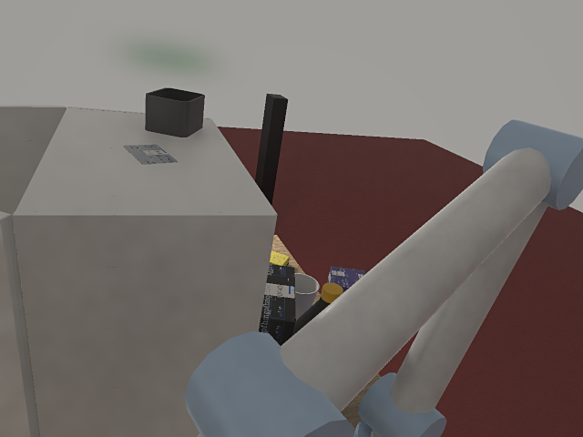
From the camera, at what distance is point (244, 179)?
60.7 centimetres

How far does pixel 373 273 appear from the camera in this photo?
16.32 inches

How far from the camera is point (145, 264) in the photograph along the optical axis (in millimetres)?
485

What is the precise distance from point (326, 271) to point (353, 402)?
1.773 m

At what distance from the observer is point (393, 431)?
653 mm

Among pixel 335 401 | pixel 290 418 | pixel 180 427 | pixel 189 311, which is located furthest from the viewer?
pixel 180 427

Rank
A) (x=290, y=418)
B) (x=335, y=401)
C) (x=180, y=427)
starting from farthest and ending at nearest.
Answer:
(x=180, y=427) → (x=335, y=401) → (x=290, y=418)

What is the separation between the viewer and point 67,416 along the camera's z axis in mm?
545

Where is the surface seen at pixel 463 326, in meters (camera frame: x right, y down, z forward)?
(0.248, 0.156, 0.612)

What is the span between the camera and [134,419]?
1.918 ft

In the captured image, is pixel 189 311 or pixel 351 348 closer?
pixel 351 348

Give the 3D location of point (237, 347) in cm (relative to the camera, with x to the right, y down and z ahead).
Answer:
(-4.4, 10.5, 34.6)

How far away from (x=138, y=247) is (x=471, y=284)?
1.475 feet

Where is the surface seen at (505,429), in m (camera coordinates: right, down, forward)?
(0.864, 0.853, 1.714)

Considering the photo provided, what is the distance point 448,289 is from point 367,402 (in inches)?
14.10

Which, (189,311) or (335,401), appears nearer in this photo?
(335,401)

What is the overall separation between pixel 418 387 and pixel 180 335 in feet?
1.201

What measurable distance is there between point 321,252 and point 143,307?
7.661 ft

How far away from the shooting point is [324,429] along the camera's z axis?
0.970 ft

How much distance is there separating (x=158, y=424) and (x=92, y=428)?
0.087 meters

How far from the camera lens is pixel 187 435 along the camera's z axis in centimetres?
63.4

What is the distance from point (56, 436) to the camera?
1.815 ft
